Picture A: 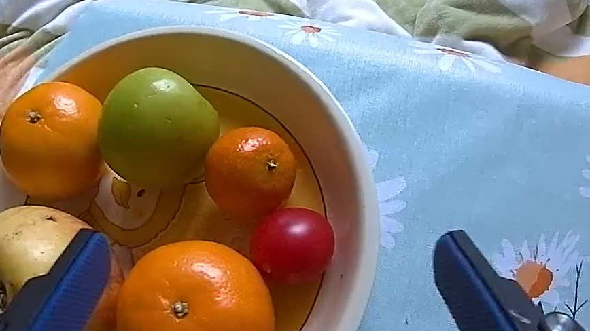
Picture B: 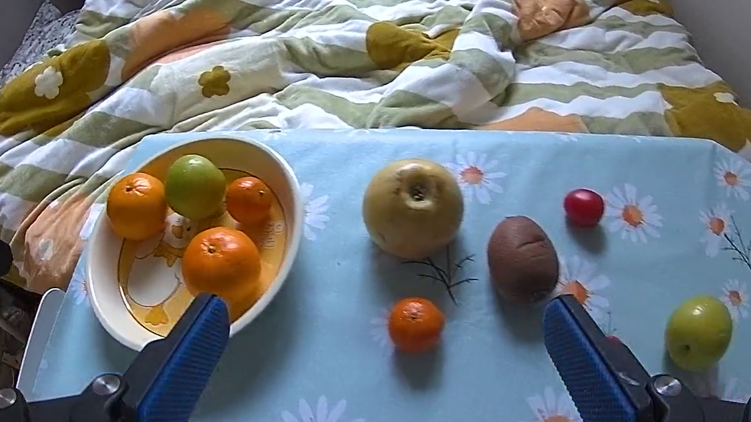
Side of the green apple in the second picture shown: left.
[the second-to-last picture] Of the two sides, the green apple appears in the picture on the left.
